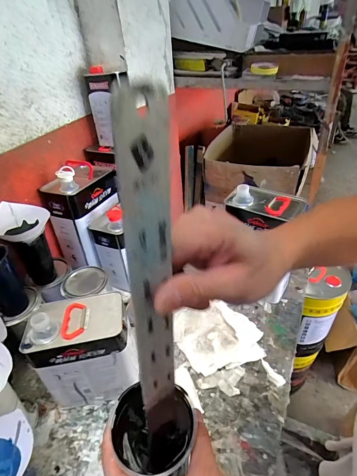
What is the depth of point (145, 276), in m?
0.184
